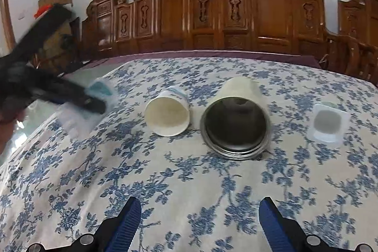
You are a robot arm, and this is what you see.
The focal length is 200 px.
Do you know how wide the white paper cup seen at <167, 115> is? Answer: The white paper cup seen at <167, 115>: about 78 mm.
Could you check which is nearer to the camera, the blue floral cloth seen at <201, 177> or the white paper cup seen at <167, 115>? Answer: The blue floral cloth is closest.
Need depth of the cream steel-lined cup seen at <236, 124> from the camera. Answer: 264 mm, roughly.
